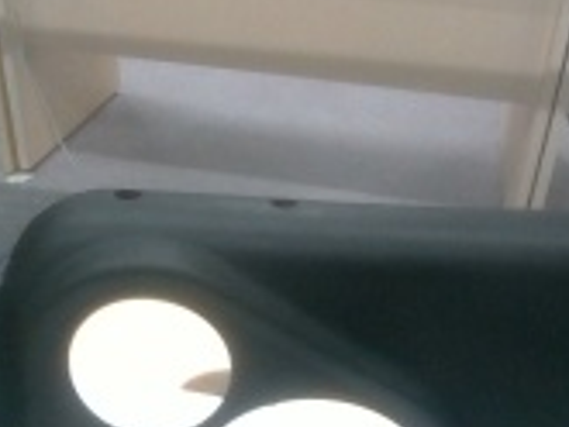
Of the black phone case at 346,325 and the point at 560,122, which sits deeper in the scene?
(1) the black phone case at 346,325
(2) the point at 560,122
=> 2
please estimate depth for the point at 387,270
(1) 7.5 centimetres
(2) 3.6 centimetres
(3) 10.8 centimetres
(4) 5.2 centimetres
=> 1
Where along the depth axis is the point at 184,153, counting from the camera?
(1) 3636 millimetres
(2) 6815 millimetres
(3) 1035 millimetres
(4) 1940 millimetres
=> 4
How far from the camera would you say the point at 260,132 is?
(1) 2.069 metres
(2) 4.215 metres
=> 1
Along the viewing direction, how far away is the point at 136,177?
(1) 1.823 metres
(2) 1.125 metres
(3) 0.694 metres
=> 1
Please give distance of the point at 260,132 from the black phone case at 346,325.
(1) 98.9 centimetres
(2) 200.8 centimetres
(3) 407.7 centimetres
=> 2
